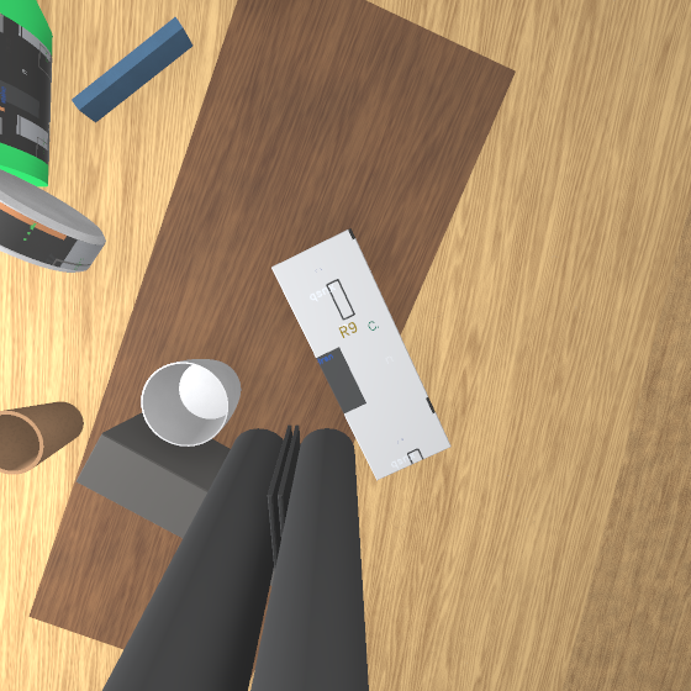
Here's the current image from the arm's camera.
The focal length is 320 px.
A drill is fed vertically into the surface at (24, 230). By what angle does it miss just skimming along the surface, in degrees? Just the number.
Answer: 50
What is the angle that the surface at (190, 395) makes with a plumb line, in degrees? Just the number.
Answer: 90
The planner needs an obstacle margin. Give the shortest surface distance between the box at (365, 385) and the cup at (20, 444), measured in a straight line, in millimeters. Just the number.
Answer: 221
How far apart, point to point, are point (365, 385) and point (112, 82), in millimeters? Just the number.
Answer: 315
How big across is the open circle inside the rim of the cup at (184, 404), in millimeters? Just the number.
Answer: 65
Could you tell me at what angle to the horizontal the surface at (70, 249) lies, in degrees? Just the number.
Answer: 77
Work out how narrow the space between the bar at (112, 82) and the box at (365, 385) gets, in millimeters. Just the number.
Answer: 189
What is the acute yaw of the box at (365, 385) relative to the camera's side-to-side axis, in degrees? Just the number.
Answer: 64
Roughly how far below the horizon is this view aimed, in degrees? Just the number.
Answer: 83
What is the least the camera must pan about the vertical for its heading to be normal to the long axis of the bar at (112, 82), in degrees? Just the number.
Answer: 35
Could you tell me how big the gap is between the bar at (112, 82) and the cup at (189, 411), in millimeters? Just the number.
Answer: 215
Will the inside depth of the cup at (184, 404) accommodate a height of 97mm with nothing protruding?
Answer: Nope
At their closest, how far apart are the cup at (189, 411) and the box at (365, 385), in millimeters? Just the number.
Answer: 71
